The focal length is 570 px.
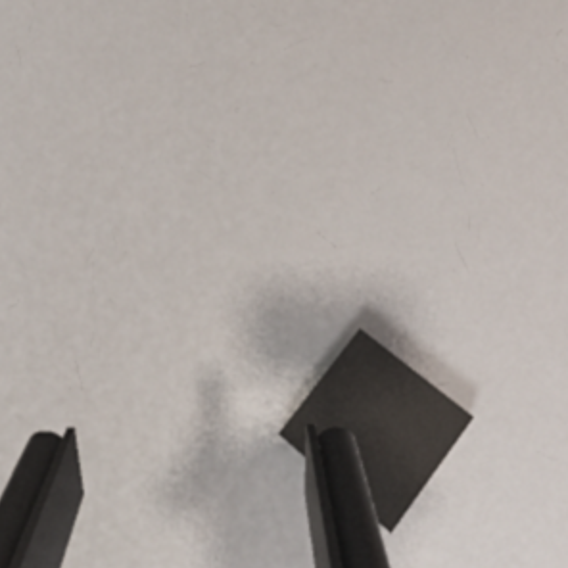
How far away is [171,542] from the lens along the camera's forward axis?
0.29 m

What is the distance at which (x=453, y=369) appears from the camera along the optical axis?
303mm

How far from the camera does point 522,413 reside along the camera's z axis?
0.30m

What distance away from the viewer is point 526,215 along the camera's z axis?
317 mm

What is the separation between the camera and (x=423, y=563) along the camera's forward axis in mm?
288

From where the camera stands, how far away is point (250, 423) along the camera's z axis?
0.991 feet

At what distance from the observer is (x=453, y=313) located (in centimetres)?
30.9

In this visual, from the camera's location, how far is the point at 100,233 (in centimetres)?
32.5

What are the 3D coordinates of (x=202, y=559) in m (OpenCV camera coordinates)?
(-0.041, 0.134, 0.291)

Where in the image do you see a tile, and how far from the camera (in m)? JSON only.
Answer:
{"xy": [382, 423], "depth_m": 0.292}
